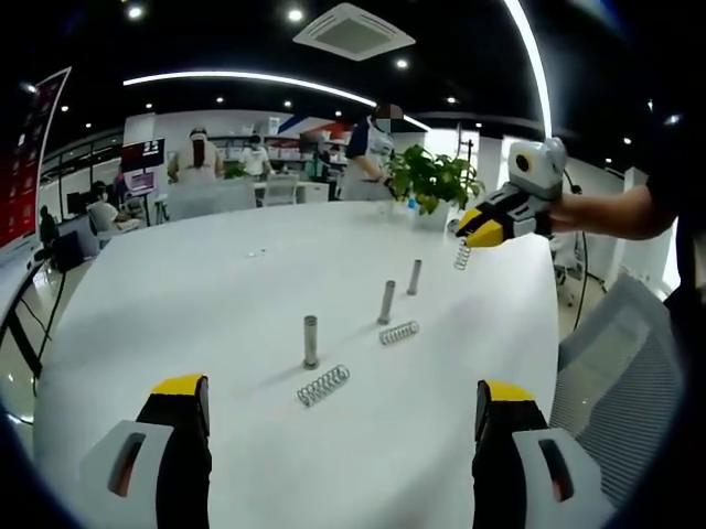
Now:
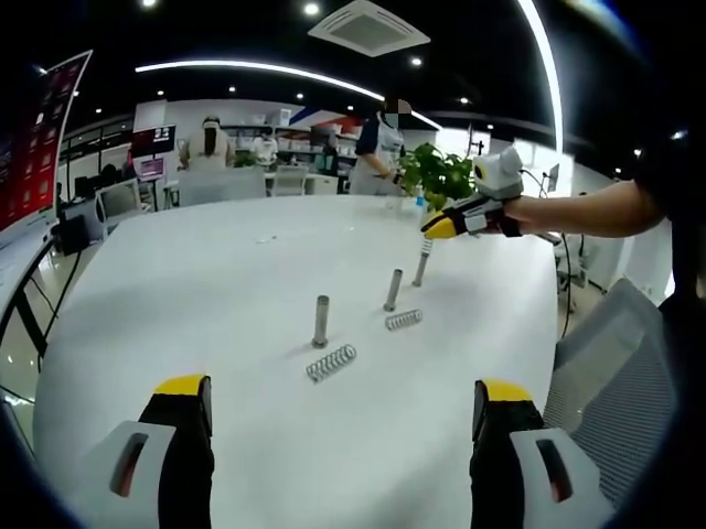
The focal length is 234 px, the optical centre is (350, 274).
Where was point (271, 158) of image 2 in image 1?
[261, 167]
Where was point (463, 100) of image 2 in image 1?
[451, 100]
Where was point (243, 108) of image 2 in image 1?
[232, 118]
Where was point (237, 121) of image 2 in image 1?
[226, 132]
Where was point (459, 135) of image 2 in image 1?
[448, 135]
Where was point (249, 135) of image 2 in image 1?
[238, 145]
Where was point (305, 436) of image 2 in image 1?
[298, 463]
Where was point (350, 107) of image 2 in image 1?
[338, 113]
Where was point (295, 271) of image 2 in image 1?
[284, 286]
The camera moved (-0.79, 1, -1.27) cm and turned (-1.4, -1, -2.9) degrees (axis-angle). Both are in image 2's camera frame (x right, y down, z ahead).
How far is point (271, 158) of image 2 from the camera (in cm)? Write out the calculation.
Same point in image 1: (261, 167)
Lens distortion: too large to triangulate
Depth by eye ≈ 347.1 cm
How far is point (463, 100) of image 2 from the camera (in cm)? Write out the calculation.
Same point in image 1: (451, 100)
Lens distortion: too large to triangulate
Depth by eye ≈ 341.8 cm
